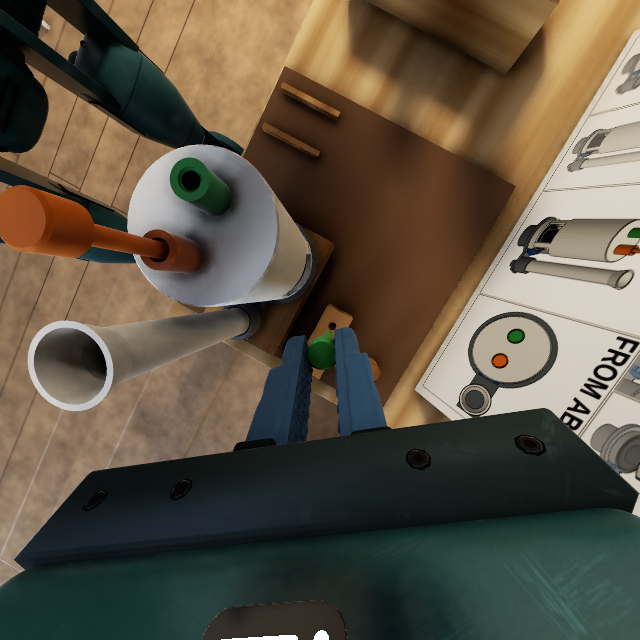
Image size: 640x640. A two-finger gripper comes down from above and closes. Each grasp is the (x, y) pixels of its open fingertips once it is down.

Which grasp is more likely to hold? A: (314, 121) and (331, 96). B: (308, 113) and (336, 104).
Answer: A

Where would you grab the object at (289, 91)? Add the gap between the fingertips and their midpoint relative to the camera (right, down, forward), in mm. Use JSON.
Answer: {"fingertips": [[301, 117], [320, 88]], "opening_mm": 35, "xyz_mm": [-10, -233, 294]}

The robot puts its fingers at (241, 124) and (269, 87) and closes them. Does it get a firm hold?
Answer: No

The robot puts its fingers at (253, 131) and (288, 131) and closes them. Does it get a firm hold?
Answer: No

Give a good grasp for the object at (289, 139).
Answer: [[277, 160], [308, 125]]

